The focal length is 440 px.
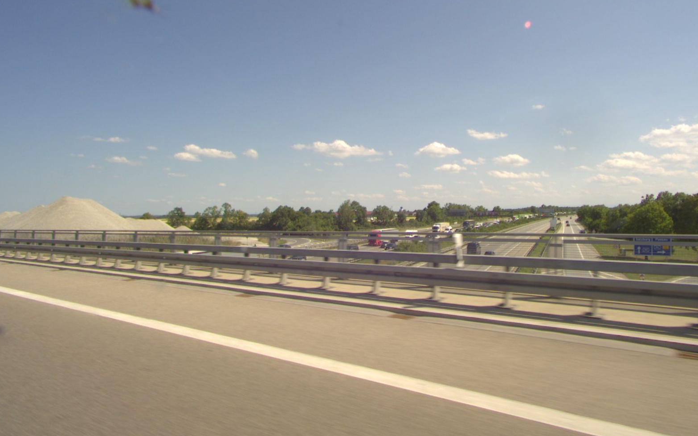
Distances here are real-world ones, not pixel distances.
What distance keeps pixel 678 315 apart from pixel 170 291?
9755mm

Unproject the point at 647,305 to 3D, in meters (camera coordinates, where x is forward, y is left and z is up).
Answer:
(5.71, -4.09, -1.15)

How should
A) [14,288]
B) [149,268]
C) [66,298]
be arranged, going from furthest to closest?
[149,268], [14,288], [66,298]

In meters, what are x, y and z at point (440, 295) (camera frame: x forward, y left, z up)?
(8.29, -1.77, -1.43)

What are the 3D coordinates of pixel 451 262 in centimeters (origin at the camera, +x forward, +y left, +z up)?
(764, -183, -77)

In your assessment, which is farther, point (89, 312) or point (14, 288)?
point (14, 288)

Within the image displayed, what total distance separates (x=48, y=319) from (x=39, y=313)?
2.00 feet

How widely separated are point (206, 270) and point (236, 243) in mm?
1290

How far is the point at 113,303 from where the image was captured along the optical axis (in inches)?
345

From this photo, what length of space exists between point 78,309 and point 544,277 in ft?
26.2

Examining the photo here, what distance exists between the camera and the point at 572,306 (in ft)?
22.8

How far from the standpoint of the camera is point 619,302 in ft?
19.1

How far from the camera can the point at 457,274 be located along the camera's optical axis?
7.33 m

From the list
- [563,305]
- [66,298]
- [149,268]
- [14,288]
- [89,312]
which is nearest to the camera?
[563,305]

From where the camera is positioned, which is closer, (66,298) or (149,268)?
(66,298)

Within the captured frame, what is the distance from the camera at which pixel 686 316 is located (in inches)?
240

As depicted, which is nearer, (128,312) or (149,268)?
(128,312)

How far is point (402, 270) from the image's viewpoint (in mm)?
7984

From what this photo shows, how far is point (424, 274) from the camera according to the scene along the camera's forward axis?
7736 mm

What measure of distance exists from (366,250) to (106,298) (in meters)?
5.52

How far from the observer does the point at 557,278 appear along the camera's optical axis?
6319 millimetres

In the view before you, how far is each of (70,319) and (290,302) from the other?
11.6 feet

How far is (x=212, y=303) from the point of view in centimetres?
872
